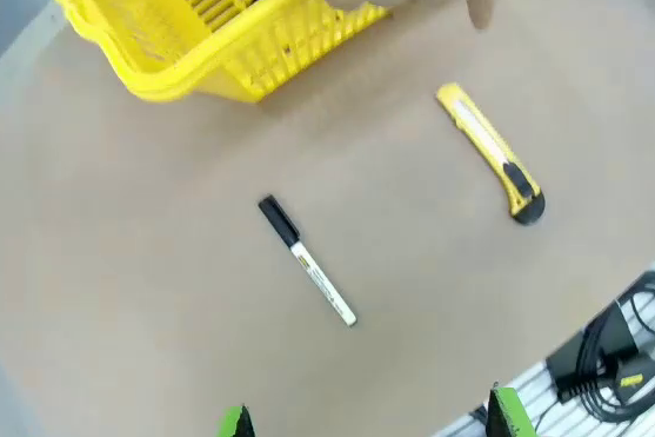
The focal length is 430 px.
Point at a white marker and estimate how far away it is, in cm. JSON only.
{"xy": [306, 260], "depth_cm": 37.6}
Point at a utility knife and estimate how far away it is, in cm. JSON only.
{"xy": [490, 152], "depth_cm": 35.7}
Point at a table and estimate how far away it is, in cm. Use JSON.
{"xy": [108, 345], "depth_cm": 40.3}
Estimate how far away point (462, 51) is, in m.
0.348
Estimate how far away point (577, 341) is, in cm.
52.2
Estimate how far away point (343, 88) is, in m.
0.358
